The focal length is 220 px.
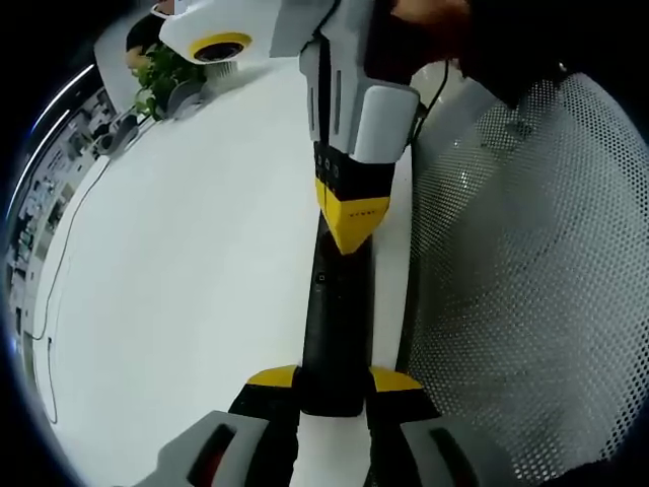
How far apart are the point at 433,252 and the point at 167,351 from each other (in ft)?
0.745

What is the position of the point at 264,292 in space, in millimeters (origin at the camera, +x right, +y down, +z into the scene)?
(-50, 23, 145)

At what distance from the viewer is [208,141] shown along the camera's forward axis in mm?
240

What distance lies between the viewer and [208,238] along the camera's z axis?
0.166m

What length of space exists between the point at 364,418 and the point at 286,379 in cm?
6.4

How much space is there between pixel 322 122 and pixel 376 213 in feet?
0.182

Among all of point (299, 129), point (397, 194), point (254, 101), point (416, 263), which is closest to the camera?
point (416, 263)

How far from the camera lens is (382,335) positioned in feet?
0.432

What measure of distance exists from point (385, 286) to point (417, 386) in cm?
7.7

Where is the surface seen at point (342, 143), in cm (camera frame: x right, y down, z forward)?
(0.3, -4.3, 7.2)

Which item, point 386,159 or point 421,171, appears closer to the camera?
point 386,159

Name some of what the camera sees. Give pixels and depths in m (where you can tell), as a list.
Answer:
- green plant (162, 76)
- thin cable (62, 254)
- white table (183, 285): 0.147 m
- long black remote control (332, 324): 0.126 m

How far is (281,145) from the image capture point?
0.219 metres

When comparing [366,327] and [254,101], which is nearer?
[366,327]

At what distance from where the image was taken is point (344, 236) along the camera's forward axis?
0.371 feet

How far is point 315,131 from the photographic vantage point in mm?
102

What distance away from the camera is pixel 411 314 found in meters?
0.139

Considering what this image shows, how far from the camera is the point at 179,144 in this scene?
9.81 inches
